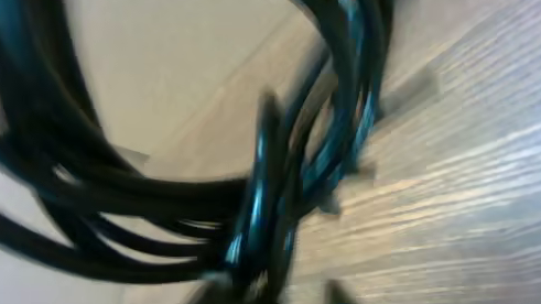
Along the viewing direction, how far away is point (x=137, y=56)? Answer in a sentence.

I'd estimate 73.6 cm.

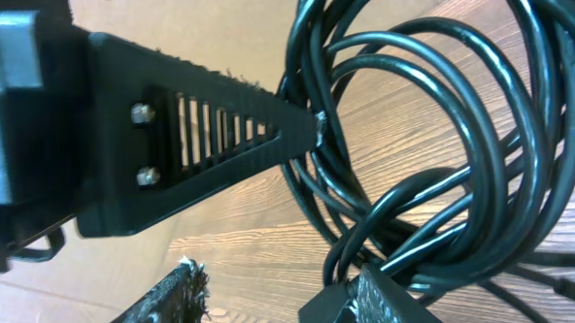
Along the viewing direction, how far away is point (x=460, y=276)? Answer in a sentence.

I'd estimate 10.1 cm.

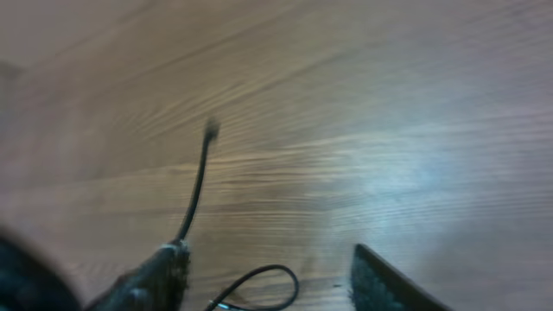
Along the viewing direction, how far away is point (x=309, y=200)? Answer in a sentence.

I'd estimate 35.8 cm.

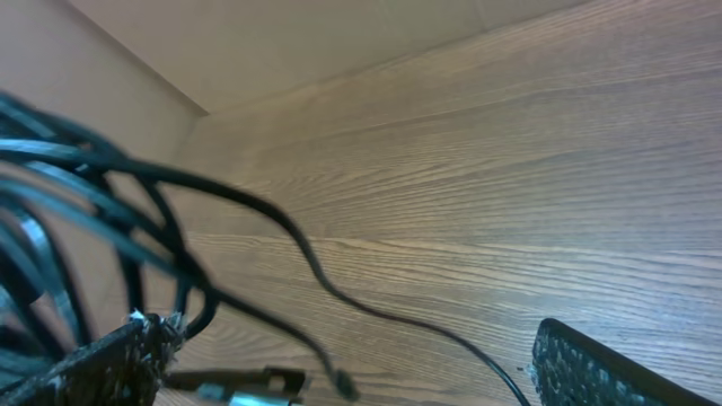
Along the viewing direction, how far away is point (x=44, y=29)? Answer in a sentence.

I'd estimate 83.3 cm.

